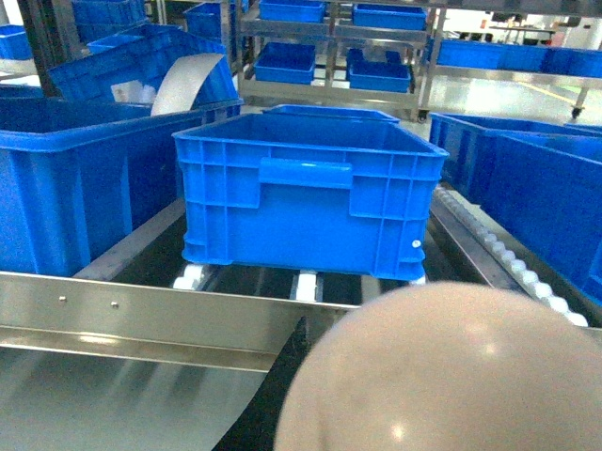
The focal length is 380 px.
What depth would a depth sensor at the camera report for the point at column 227, row 252?
0.464 m.
The point at column 271, row 122 — depth?
0.810 m.
From where the camera is, is the point at column 370, row 396 the more distant one compared to the point at column 378, row 196? Reply YES or NO.
NO.
